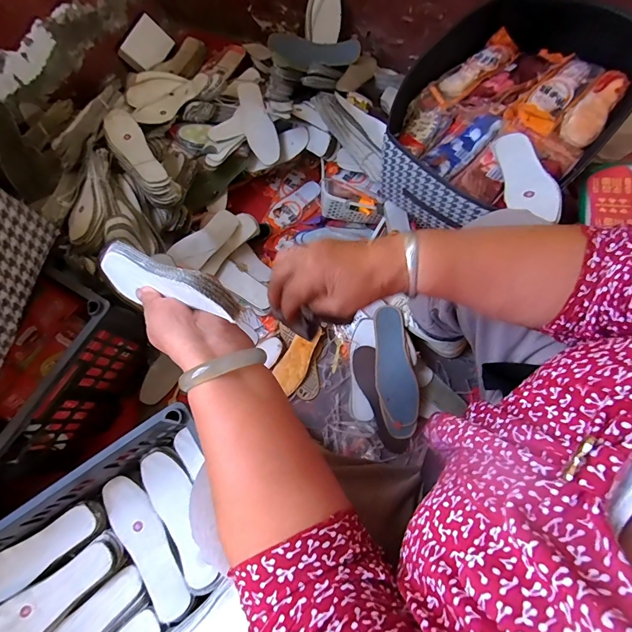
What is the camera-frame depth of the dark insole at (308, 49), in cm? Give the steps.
Edge pixels: (268, 47), (360, 54)
Physical span parallel to the image plane: about 24.8 cm
Span in pixels = sqrt((360 - 268)^2 + (54 - 47)^2) = 92 px
Focal length: about 360 px
Depth = focal length * physical span / span in pixels = 360 * 24.8 / 92 = 97.0 cm
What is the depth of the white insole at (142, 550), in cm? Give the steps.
Edge pixels: (112, 479), (183, 616)
Physical span parallel to the image plane: about 25.1 cm
Span in pixels = sqrt((183 - 112)^2 + (616 - 479)^2) = 154 px
Depth = focal length * physical span / span in pixels = 360 * 25.1 / 154 = 58.7 cm
